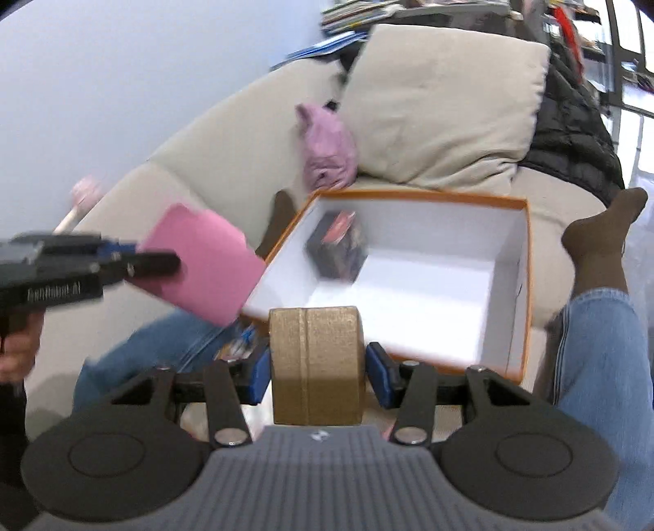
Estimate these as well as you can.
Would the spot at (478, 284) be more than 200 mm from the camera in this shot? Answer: yes
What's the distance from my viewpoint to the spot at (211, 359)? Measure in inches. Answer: 15.8
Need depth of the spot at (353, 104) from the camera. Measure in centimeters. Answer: 57.5
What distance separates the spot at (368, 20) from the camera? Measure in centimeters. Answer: 83.0
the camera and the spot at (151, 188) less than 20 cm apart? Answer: no
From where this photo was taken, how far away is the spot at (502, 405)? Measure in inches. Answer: 2.8
